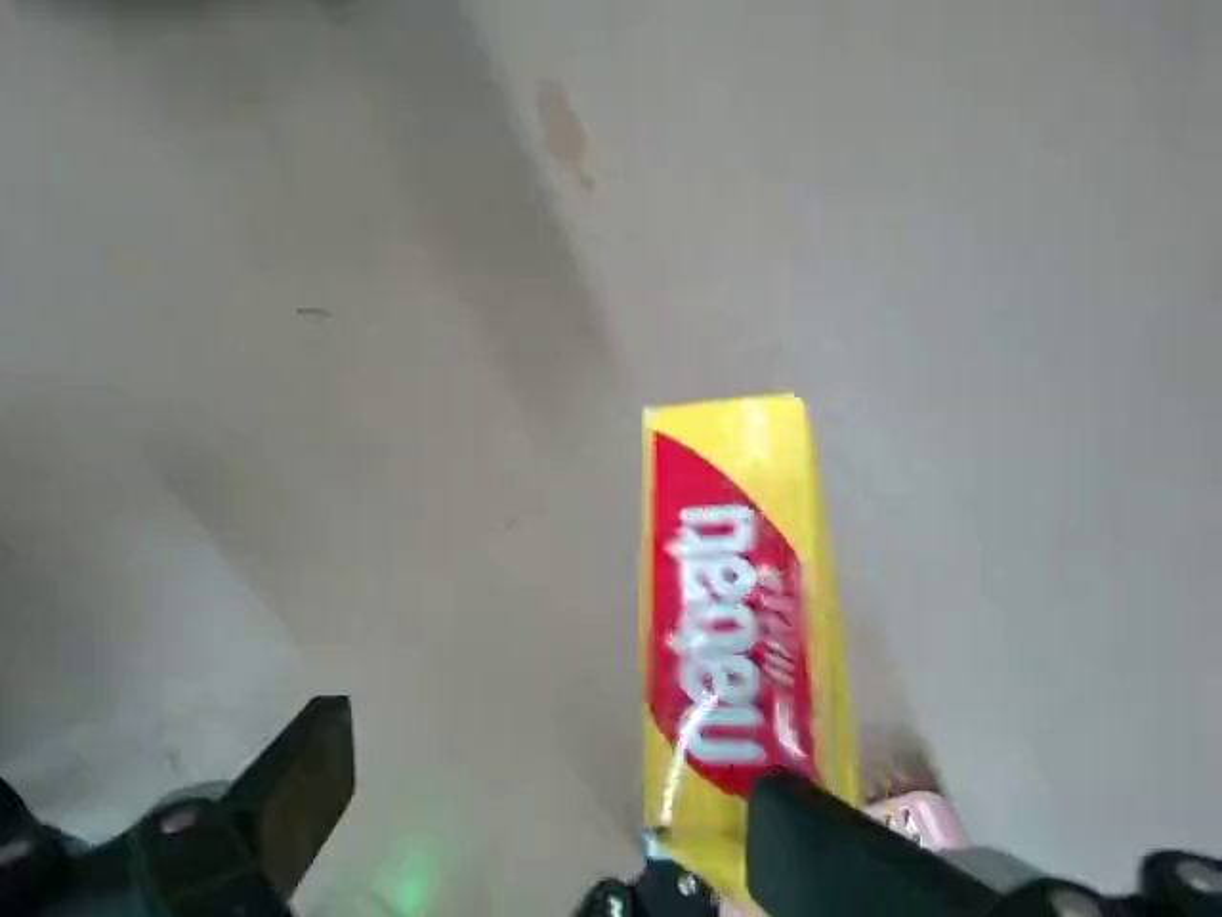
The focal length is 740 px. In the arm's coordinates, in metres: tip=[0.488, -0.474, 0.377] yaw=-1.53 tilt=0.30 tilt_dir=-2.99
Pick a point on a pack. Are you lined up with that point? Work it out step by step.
Pack: pixel (736, 612)
Where the gripper would land: (591, 311)
Gap right in the image ≈ 0.034 m
Gap up in the image ≈ 0.019 m, after correcting for the viewing angle (in raw pixels, the point is below the landing spot)
Image right, in the arm's axes = (cos(yaw), sin(yaw)) = (cos(-1.53), sin(-1.53)) = (0.041, -0.999)
Image up, in the arm's axes = (-sin(yaw), cos(yaw)) = (0.999, 0.041)
Move = gap right × image right + gap up × image up = 0.034 × (0.041, -0.999) + 0.019 × (0.999, 0.041) = (0.020, -0.033) m
New position = tip + move = (0.488, -0.474) + (0.020, -0.033) = (0.508, -0.507) m
Length of the move = √(0.020² + (-0.033)²) = 0.039 m
Lined up (within 0.02 m)? 0.039 ≥ 0.02, so no
